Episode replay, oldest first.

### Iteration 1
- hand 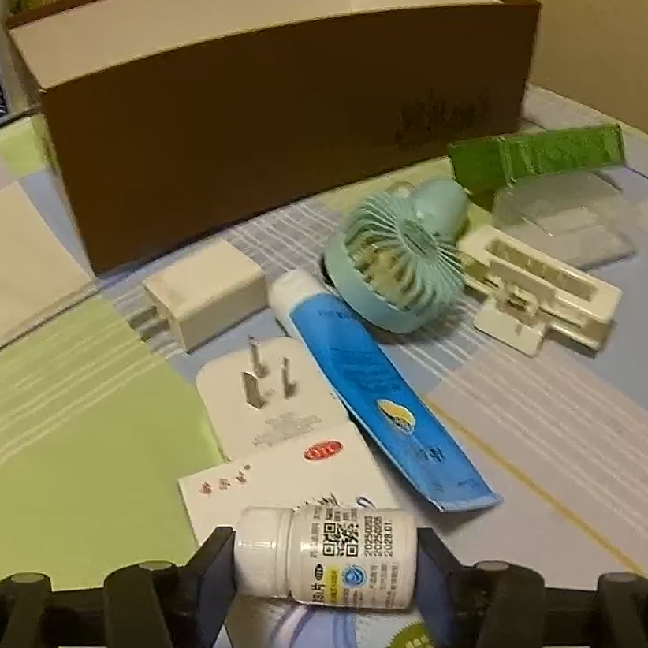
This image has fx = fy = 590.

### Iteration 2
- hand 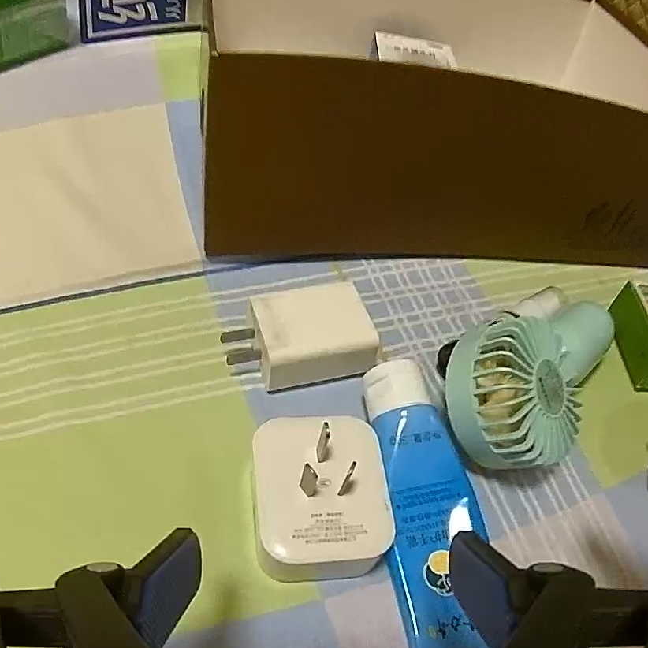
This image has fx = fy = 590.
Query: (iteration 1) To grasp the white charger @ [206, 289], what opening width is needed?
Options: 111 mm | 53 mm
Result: 53 mm
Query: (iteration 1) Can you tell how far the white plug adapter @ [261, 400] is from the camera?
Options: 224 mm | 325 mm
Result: 224 mm
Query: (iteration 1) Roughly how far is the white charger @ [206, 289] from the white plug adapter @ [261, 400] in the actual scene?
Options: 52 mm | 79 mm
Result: 79 mm
